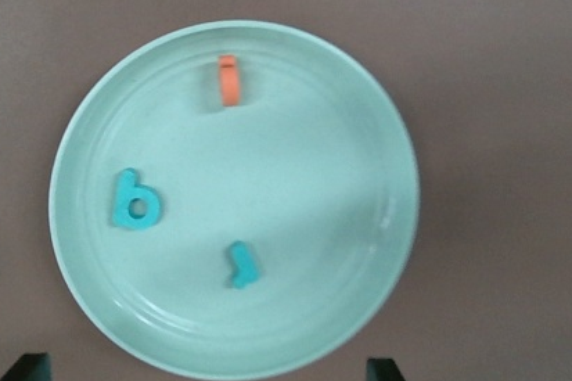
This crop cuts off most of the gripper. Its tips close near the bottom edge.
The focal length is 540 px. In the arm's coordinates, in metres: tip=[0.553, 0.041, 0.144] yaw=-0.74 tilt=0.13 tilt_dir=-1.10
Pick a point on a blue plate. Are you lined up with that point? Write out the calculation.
Blue plate: pixel (231, 240)
Going straight down, the gripper lands at: (195, 237)
Error right in the image ≈ 0.020 m
Error up in the image ≈ -0.003 m
Image right, in the arm's axes = (cos(yaw), sin(yaw)) = (cos(-0.74), sin(-0.74)) = (0.738, -0.674)
Image up, in the arm's axes = (-sin(yaw), cos(yaw)) = (0.674, 0.738)
Move = error right × image right + error up × image up = 0.020 × (0.738, -0.674) + (-0.003) × (0.674, 0.738) = (0.013, -0.016) m
Goal = tip + move = (0.553, 0.041) + (0.013, -0.016) = (0.566, 0.025) m
Distance to move = √(0.013² + (-0.016)²) = 0.021 m
Lined up (within 0.02 m)? 0.021 ≥ 0.02, so no
